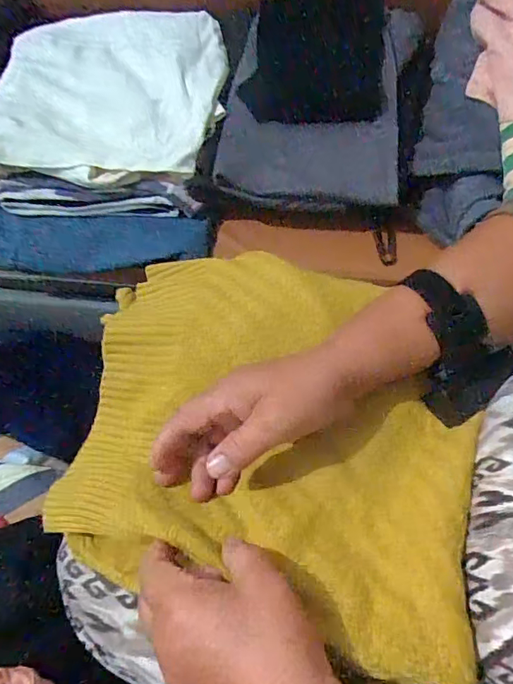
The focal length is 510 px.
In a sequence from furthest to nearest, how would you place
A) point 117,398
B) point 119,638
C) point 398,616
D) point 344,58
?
1. point 344,58
2. point 117,398
3. point 119,638
4. point 398,616

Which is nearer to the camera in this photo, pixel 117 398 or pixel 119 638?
pixel 119 638

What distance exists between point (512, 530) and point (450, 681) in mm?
86

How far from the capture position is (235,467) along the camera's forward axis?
322 mm

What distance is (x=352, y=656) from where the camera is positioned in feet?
0.879

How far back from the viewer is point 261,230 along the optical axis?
0.588 m

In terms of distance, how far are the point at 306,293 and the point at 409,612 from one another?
0.229 meters

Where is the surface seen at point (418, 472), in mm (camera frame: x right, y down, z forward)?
(111, 89, 337)

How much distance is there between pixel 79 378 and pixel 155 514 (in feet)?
1.263

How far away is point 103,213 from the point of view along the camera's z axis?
587 millimetres

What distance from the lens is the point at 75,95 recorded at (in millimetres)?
614

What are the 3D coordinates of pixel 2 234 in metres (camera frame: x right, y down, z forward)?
(-0.292, -0.125, 0.606)

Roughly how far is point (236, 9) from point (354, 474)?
1.735 ft

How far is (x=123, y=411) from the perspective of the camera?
0.411m

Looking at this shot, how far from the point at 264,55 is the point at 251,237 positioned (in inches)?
9.72

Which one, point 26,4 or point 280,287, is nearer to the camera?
point 280,287

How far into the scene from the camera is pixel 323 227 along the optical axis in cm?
58.1

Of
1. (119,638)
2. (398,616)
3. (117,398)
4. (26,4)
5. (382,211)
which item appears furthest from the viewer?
(26,4)

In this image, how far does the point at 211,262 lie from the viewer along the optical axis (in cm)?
45.2

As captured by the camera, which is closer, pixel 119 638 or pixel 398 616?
pixel 398 616

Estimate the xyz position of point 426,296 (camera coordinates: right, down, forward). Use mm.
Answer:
(115, -31, 333)

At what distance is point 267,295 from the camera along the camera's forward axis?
40.0 cm

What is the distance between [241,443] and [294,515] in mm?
64
